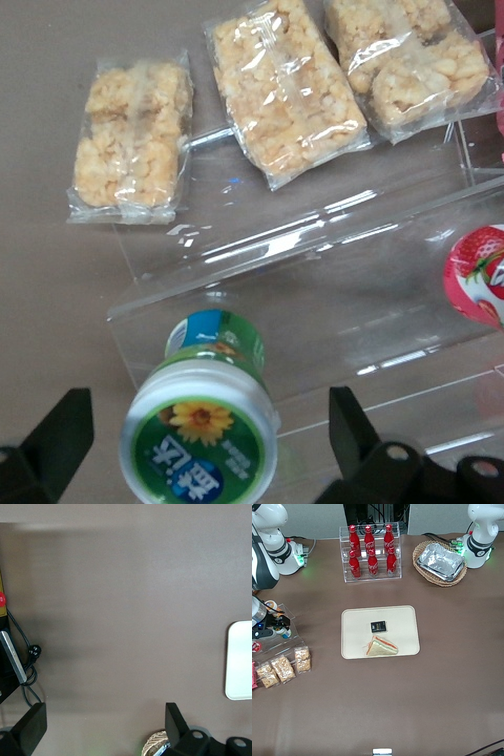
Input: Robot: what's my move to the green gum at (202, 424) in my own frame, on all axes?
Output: Left: 3 mm / down: 2 mm / back: 20 mm
